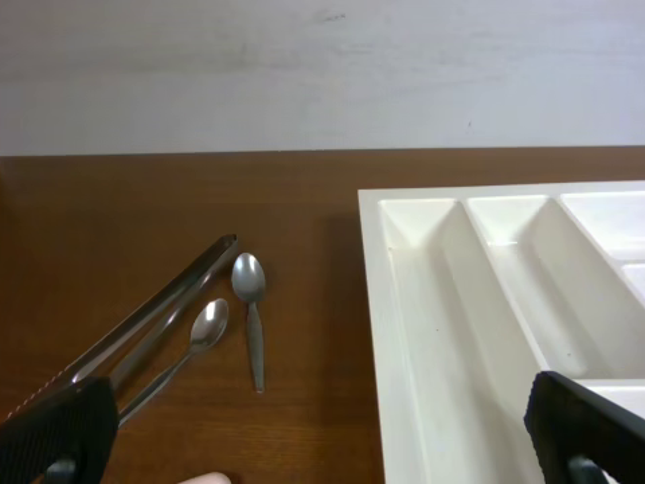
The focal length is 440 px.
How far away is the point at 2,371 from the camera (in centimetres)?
32.1

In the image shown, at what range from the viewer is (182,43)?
559 millimetres

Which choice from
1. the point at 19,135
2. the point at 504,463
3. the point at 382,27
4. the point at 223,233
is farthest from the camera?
the point at 19,135

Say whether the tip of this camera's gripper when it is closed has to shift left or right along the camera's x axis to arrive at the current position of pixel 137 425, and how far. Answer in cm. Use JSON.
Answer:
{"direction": "left", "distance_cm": 11.8}

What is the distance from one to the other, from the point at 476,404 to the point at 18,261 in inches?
17.50

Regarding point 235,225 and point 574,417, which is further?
point 235,225

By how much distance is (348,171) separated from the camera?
56.0 centimetres

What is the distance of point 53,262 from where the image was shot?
1.420 ft

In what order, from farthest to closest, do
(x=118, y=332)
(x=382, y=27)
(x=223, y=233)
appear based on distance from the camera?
1. (x=382, y=27)
2. (x=223, y=233)
3. (x=118, y=332)

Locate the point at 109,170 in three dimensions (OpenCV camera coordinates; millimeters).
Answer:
(-298, -101, 610)

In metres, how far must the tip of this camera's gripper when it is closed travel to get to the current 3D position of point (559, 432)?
0.05

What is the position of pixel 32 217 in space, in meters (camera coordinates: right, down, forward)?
(-0.340, -0.029, 0.510)

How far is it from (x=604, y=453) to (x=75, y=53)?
691mm

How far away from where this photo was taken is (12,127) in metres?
0.64

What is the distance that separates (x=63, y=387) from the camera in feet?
0.99

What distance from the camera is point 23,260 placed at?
0.44 metres

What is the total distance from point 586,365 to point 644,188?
0.648 ft

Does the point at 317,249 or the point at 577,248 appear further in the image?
the point at 317,249

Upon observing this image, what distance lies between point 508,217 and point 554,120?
0.840 ft

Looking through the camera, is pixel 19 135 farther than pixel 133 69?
Yes

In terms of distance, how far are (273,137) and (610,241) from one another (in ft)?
1.40

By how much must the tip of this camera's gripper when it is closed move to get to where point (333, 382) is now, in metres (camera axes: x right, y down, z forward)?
(0.008, 0.062, 0.201)

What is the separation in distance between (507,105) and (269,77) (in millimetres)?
312

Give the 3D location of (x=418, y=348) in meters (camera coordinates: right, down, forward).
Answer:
(0.071, 0.079, 0.320)

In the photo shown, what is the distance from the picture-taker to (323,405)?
0.28 m

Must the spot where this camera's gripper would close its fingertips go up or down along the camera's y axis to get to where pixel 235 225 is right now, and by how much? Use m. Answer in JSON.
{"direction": "up", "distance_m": 0.052}

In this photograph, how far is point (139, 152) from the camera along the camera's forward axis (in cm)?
64.7
